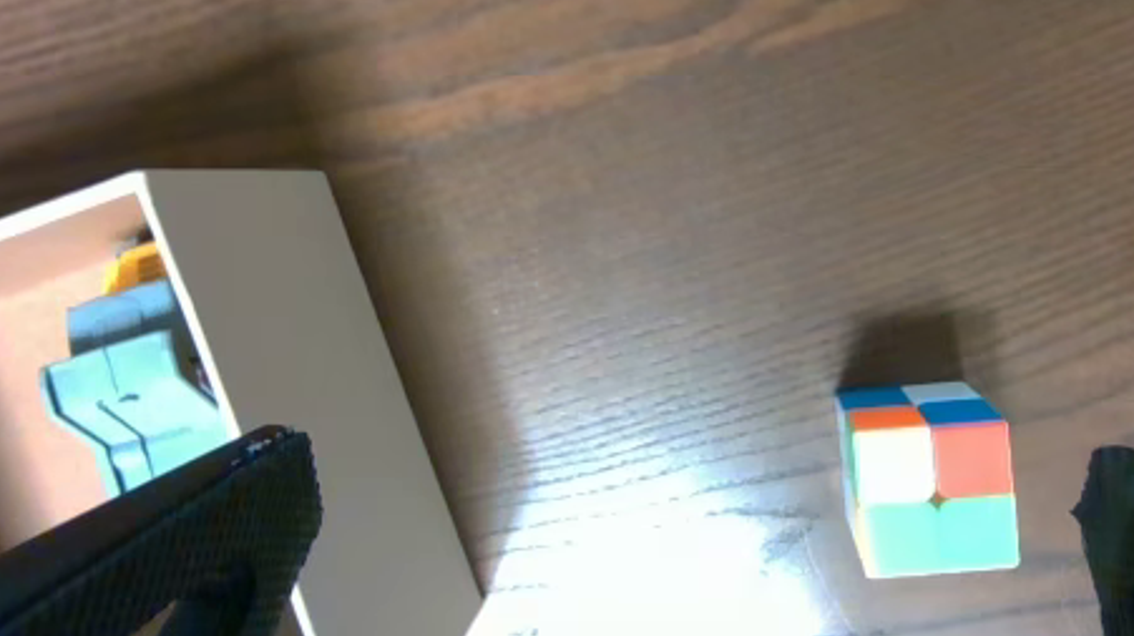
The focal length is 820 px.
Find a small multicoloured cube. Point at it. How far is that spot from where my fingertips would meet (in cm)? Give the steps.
Where the fingertips would meet: pixel (690, 502), depth ≈ 9.5 cm
Small multicoloured cube: pixel (926, 443), depth ≈ 26.3 cm
Ahead = object depth - fingertip depth = 26.3 - 9.5 = 16.8 cm
Right of the fingertips ≈ 7.6 cm
Down from the fingertips ≈ 4.3 cm
Straight-line distance = √(ahead² + right² + down²) = √(16.8² + 7.6² + 4.3²) = 18.9 cm
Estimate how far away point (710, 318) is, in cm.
31.7
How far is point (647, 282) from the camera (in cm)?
31.8
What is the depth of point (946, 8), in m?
0.309
